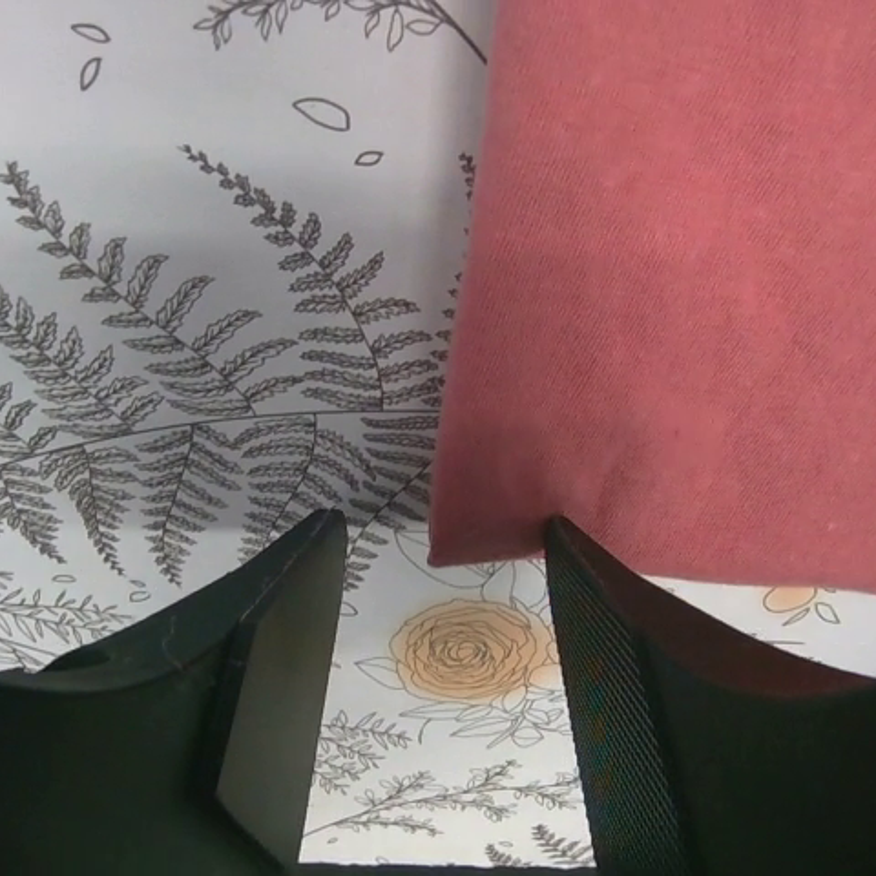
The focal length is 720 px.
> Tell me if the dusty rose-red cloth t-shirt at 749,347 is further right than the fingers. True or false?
true
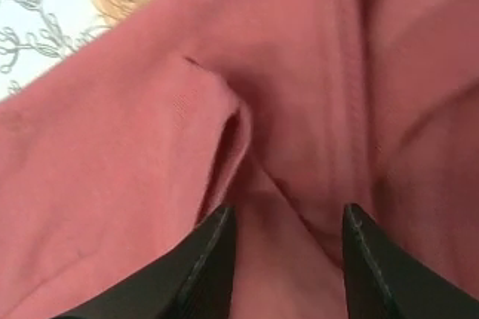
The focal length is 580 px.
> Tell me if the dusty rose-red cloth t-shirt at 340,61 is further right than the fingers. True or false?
true
